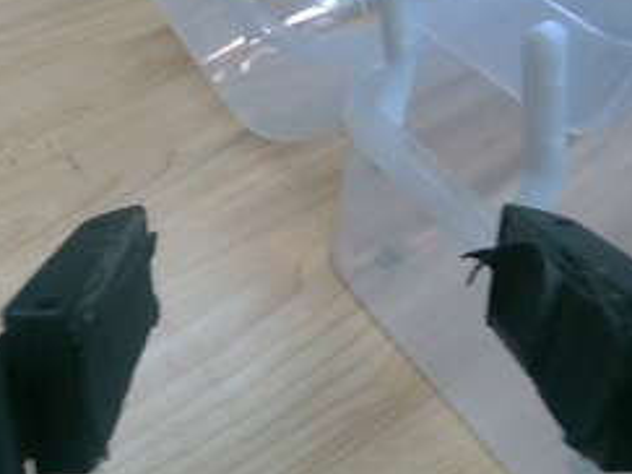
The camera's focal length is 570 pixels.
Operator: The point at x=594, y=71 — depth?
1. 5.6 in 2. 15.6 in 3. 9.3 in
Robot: 1. 5.6 in
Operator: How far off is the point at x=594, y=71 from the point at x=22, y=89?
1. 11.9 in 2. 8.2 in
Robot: 1. 11.9 in
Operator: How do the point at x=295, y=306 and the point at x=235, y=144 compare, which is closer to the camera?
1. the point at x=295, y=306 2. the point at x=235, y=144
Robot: 1. the point at x=295, y=306
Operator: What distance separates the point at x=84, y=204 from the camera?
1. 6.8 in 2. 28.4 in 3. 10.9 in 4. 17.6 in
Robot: 3. 10.9 in
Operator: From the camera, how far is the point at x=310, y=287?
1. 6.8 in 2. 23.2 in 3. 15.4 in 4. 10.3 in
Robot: 4. 10.3 in
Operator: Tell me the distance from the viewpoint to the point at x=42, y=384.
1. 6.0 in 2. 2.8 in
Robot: 2. 2.8 in
